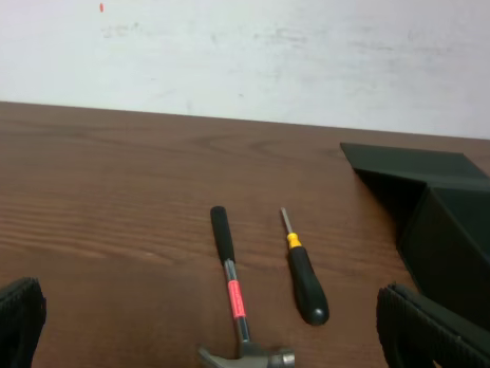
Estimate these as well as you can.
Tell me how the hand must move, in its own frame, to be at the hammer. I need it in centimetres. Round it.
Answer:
3 centimetres right; 14 centimetres down; 9 centimetres forward
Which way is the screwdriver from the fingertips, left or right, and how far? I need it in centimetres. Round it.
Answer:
8 centimetres right
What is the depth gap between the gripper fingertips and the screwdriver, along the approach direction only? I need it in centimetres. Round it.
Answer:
14 centimetres
